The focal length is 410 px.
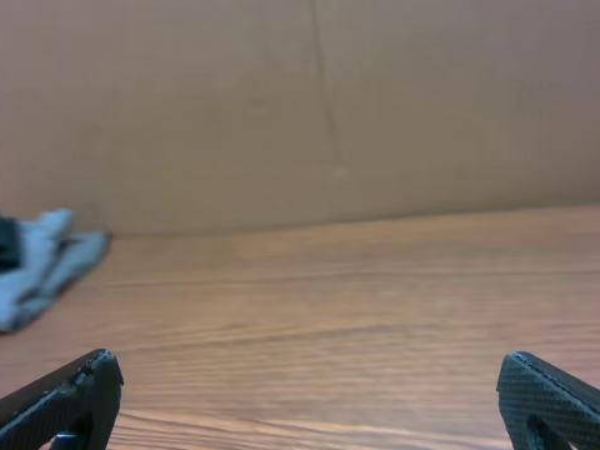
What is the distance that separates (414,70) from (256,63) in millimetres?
209

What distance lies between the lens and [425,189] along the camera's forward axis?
23.40 inches

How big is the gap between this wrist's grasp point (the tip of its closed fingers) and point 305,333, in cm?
33.0

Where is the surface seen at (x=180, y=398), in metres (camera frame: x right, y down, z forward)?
(-0.107, 0.155, 0.365)

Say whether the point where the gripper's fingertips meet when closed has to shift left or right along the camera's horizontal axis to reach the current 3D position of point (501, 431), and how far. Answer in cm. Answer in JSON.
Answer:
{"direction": "right", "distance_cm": 13.8}

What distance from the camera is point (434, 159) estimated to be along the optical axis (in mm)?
569

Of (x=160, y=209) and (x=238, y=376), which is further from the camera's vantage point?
(x=160, y=209)

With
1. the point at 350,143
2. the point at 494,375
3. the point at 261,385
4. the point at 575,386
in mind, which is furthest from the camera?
the point at 350,143

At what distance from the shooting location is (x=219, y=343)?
16.86 inches

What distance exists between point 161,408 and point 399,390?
0.21m

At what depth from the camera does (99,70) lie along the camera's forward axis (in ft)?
1.98

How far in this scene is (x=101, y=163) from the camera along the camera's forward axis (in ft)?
2.26

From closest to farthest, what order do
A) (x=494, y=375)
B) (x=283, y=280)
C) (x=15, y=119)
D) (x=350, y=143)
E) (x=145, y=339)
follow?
(x=494, y=375), (x=145, y=339), (x=283, y=280), (x=350, y=143), (x=15, y=119)

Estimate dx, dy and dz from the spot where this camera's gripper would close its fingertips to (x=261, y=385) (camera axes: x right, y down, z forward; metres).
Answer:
(-0.036, 0.108, 0.265)

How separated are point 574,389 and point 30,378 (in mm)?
513

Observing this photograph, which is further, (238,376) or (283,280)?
(283,280)

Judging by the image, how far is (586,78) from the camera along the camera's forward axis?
0.48 m

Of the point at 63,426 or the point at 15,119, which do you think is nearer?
the point at 63,426

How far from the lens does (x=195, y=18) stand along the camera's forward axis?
534mm

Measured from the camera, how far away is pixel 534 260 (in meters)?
0.45

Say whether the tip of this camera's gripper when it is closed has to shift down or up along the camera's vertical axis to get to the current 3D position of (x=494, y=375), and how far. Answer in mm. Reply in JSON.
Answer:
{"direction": "down", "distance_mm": 86}

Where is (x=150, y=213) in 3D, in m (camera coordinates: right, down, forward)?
(-0.264, -0.021, 0.721)

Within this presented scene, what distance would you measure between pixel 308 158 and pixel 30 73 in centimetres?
45.1

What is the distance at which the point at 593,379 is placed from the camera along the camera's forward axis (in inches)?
11.75

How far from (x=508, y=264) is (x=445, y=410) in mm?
221

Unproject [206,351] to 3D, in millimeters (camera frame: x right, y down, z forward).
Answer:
(-96, 130, 419)

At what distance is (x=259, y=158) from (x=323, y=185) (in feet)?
0.35
